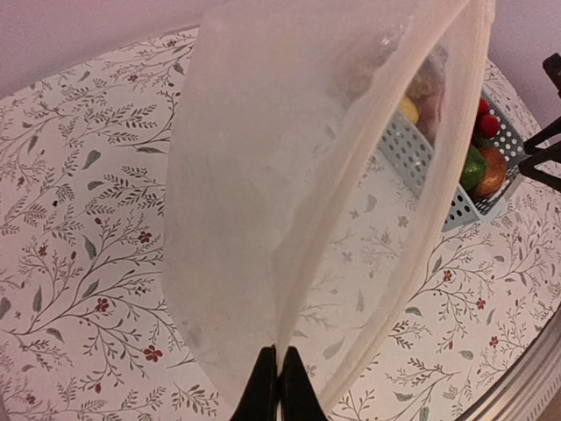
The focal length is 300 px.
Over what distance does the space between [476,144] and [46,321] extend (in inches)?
23.99

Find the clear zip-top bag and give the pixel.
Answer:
[297,175]

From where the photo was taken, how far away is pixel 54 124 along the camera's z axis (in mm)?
340

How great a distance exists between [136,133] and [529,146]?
1.643 feet

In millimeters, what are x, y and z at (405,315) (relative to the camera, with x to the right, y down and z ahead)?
(151, 128, 315)

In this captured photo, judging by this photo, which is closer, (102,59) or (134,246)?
(134,246)

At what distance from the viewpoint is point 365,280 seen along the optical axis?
12.76 inches

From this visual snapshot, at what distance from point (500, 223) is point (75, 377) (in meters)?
0.617

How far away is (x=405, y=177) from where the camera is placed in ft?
1.164

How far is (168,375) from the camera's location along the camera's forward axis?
0.259m

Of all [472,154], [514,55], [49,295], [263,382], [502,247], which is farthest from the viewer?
[514,55]

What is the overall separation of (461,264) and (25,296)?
1.831 ft

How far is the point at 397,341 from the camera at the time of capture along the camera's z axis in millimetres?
303

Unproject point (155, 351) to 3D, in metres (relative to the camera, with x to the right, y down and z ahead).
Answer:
(-0.126, 0.149, 0.266)

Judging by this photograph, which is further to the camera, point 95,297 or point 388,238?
point 388,238

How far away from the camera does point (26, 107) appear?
34.4cm

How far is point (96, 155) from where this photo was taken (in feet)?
1.094

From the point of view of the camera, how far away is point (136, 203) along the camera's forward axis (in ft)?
1.050
